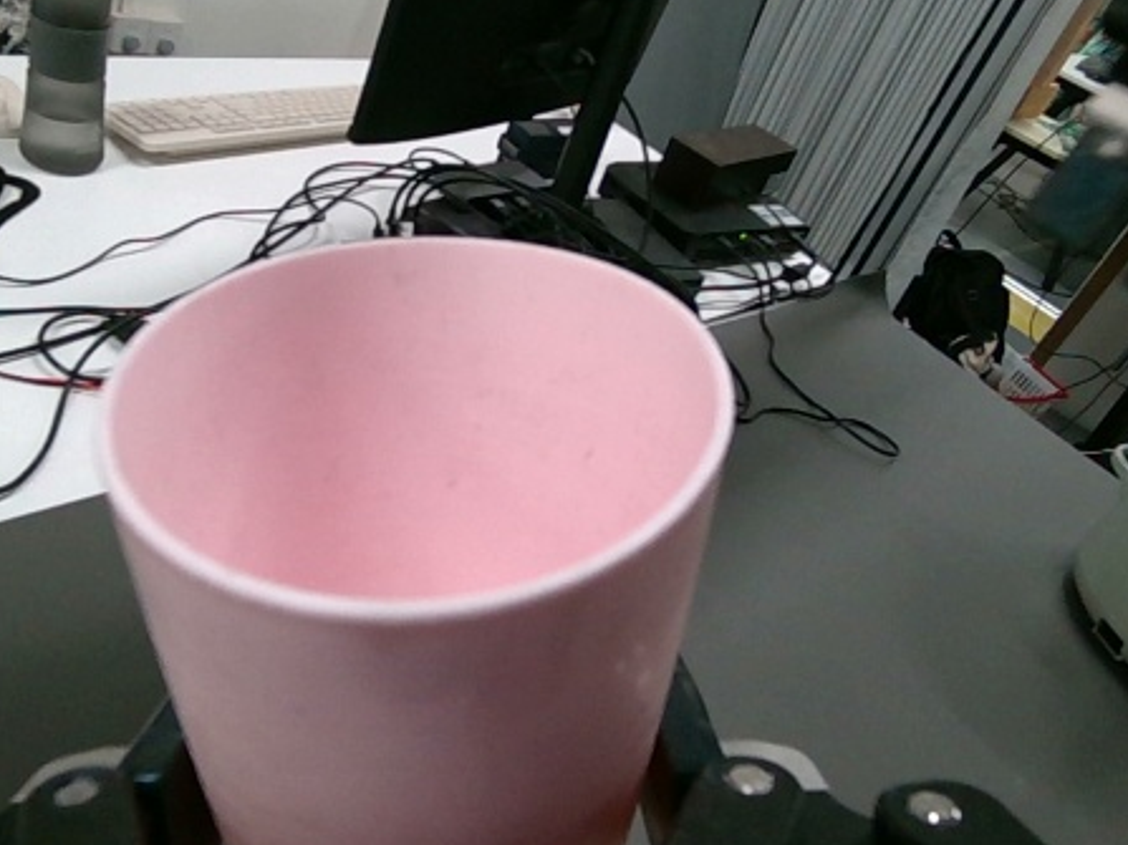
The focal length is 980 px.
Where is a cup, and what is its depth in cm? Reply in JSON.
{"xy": [410, 470], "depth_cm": 15.2}
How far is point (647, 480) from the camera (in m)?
0.132
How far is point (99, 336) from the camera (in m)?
0.804
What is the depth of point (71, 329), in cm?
79.9
